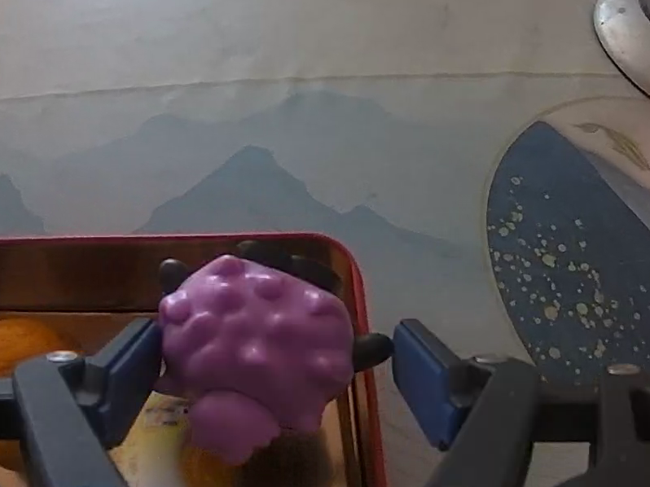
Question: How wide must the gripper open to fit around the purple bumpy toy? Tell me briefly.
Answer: The physical width of the purple bumpy toy comes out to 3.9 cm.

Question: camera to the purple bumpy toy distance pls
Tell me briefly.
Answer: Looking through the camera, the purple bumpy toy is about 12.2 cm away.

